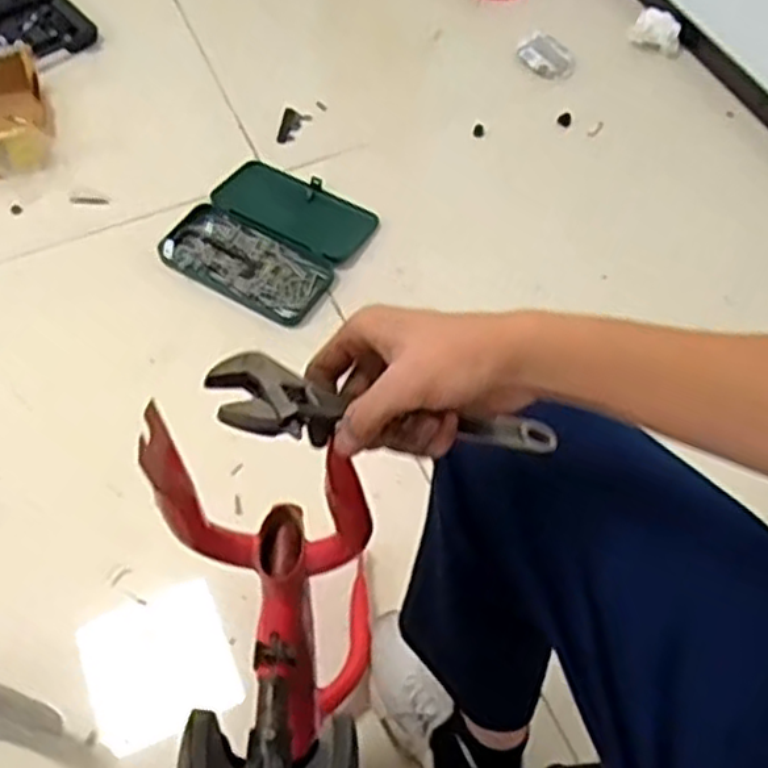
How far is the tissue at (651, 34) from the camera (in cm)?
153.6
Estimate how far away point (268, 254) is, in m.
1.284
